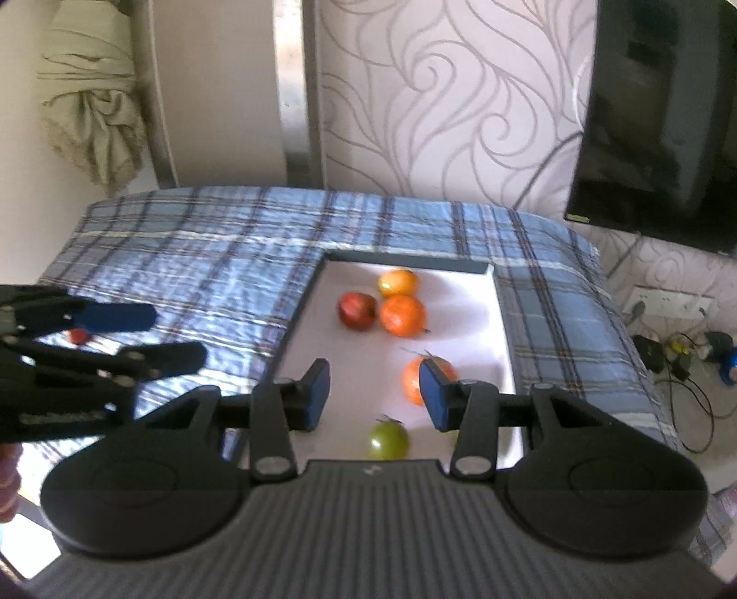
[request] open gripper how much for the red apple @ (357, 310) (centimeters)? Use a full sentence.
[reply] The red apple @ (357, 310) measures 3.4 centimeters across.
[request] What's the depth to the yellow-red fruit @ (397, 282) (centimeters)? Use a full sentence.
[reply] The yellow-red fruit @ (397, 282) lies at roughly 31.8 centimeters from the camera.
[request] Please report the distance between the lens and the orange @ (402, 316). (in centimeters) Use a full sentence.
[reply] The distance from the camera to the orange @ (402, 316) is 28.0 centimeters.
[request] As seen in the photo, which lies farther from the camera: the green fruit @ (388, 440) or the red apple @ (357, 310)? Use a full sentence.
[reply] Of the green fruit @ (388, 440) and the red apple @ (357, 310), the more remote from the camera is the red apple.
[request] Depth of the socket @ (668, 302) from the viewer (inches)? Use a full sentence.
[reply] The camera is separated from the socket @ (668, 302) by 25.4 inches.
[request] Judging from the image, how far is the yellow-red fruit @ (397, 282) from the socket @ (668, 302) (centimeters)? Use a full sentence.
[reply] Taking depth into account, the yellow-red fruit @ (397, 282) and the socket @ (668, 302) are 81.6 centimeters apart.
